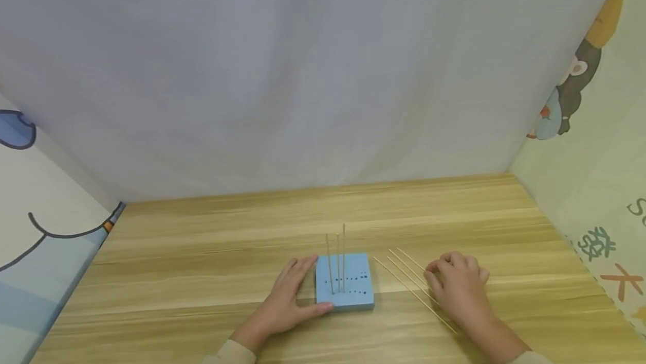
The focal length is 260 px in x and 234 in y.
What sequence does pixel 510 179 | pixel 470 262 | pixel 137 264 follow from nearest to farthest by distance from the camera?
pixel 470 262 < pixel 137 264 < pixel 510 179

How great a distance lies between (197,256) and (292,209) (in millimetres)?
232

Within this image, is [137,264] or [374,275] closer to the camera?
[374,275]

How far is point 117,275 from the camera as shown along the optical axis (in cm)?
54.9

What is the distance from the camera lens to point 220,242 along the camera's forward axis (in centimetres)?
59.7

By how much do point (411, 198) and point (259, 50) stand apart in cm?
48.0

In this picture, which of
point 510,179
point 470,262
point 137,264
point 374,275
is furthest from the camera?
point 510,179

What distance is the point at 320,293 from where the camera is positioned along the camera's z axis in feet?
1.48

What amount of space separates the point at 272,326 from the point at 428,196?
17.67 inches

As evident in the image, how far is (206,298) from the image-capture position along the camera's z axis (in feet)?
1.61

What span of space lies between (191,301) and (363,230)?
1.197 feet

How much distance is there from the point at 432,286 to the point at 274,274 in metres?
0.30

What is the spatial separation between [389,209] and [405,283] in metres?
0.18

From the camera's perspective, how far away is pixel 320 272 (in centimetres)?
47.7

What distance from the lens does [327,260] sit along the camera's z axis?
1.605ft

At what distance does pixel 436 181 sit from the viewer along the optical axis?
25.70 inches

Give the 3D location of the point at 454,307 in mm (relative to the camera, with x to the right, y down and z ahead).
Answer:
(206, 218, 405)

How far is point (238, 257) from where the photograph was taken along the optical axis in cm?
55.9

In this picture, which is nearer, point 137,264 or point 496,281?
point 496,281

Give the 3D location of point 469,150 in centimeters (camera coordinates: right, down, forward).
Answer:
(34.8, -8.1, 61.3)

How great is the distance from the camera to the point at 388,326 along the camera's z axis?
0.45 meters

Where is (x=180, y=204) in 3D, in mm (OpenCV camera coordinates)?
(-368, 65, 687)

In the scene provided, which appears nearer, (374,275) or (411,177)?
(374,275)
